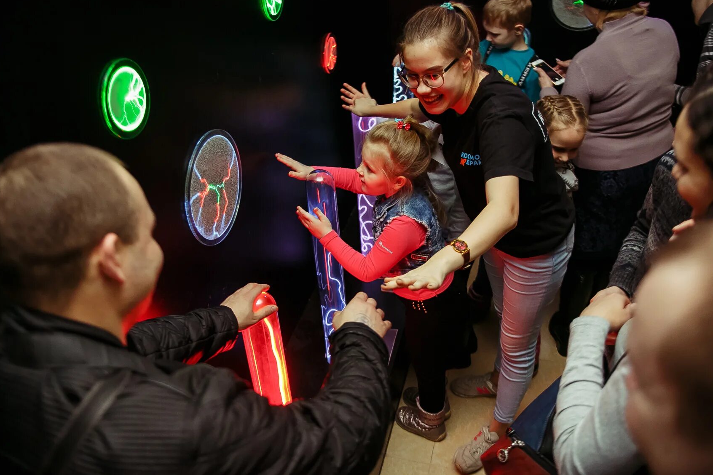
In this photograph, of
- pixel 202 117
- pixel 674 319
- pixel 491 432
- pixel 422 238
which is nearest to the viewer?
pixel 674 319

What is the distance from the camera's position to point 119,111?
3.94 ft

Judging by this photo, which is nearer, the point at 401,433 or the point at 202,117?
the point at 202,117

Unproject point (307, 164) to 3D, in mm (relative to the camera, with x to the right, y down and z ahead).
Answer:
(-252, -377, 2640)

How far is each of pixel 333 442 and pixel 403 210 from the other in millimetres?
1110

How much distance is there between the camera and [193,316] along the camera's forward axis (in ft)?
4.45

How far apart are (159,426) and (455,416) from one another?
2.20 meters

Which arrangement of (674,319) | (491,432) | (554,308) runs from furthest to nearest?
(554,308)
(491,432)
(674,319)

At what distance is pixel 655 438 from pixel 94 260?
0.84m

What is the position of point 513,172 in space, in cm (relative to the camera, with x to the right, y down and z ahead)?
(46, -19, 151)

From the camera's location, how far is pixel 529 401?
8.94 feet

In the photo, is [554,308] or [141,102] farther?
[554,308]

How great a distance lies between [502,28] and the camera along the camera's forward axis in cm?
272

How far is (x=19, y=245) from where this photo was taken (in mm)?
736

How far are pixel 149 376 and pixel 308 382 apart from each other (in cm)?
162

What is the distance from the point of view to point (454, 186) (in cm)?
236

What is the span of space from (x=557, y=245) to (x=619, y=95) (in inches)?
36.7

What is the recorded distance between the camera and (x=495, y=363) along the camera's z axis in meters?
2.53

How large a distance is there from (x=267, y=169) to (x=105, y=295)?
1.36 meters

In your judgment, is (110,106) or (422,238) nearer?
(110,106)

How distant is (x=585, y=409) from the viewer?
1017mm

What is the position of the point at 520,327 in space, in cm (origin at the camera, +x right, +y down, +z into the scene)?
(67, 37, 206)

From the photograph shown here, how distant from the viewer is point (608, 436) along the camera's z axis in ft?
2.92
